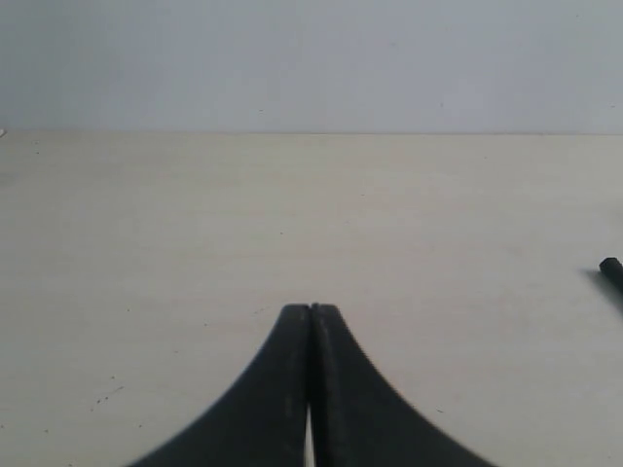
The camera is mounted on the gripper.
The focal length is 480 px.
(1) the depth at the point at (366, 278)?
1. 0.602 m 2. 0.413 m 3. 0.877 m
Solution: 2
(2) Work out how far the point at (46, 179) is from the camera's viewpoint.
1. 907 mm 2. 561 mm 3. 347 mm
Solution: 2
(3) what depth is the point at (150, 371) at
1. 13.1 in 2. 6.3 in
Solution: 1
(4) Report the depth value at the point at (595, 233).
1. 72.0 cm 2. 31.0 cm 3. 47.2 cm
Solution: 3
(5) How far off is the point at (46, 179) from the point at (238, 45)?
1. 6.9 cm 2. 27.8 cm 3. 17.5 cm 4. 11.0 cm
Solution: 2
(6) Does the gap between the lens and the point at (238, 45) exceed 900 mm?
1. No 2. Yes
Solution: 1
